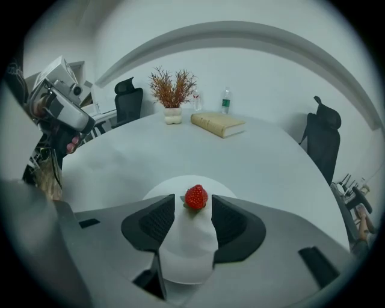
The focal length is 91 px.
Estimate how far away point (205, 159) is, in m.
0.218
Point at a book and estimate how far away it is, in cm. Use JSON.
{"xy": [217, 125], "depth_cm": 32.3}
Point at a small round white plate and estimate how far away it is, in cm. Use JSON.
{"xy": [158, 188], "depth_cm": 14.0}
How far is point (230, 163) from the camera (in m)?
0.205
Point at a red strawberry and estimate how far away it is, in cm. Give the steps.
Pixel: (196, 197)
Opposite edges: (185, 204), (206, 192)
Apparent size = √((206 − 185)² + (204 − 192)²) = 24 px
Physical size ≈ 3.2 cm
Distance = focal length × physical size / apparent size = 91 × 3.2 / 24 = 12.1 cm
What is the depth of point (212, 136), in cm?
32.5
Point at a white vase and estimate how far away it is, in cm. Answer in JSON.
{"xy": [172, 110], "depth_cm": 40.9}
